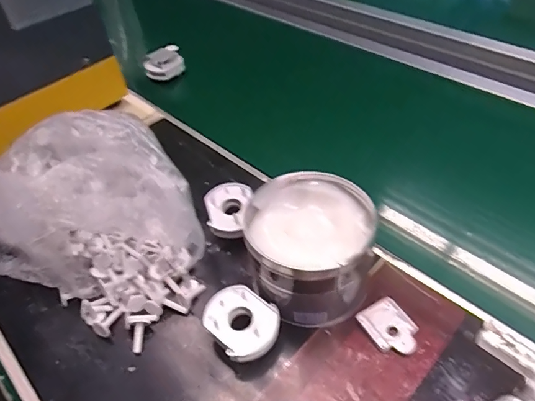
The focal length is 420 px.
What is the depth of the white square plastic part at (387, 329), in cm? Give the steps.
Edges: (372, 304), (411, 353)
Physical size ~ 6.4 cm
Size in the image = sqrt((411 - 372)**2 + (353 - 304)**2) = 63 px
Depth = focal length * physical size / size in the image = 420 * 6.4 / 63 = 42.7 cm
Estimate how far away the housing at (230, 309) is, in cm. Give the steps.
Edges: (218, 291), (267, 352)
Physical size ~ 7.9 cm
Size in the image = sqrt((267 - 218)**2 + (352 - 291)**2) = 78 px
Depth = focal length * physical size / size in the image = 420 * 7.9 / 78 = 42.5 cm
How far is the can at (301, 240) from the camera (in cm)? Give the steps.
Edges: (309, 171), (309, 327)
Physical size ~ 16.6 cm
Size in the image = 327 - 171 = 156 px
Depth = focal length * physical size / size in the image = 420 * 16.6 / 156 = 44.7 cm
